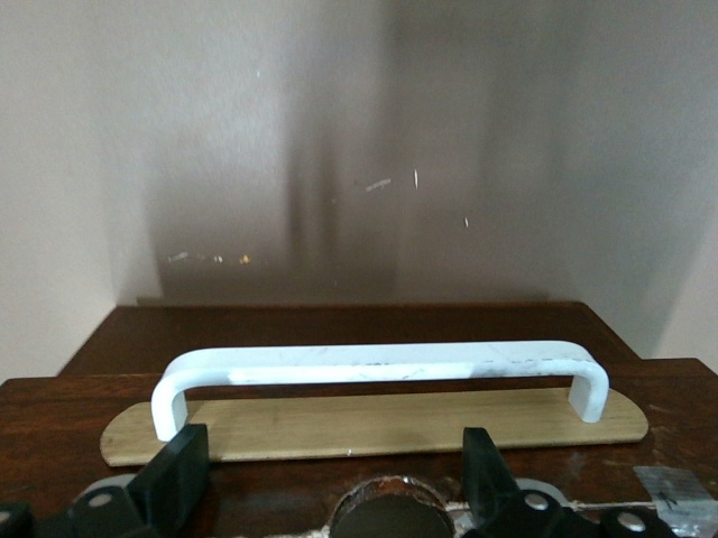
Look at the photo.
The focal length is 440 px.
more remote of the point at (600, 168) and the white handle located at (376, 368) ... the point at (600, 168)
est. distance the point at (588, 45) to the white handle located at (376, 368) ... 233 mm
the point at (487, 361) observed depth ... 153 mm
